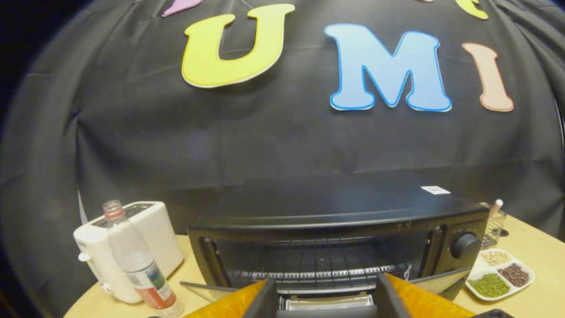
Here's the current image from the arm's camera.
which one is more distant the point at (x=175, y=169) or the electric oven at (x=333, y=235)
The point at (x=175, y=169)

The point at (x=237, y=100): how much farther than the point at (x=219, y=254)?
Around 31.9 centimeters

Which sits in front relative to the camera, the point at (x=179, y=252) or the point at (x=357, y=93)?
The point at (x=179, y=252)

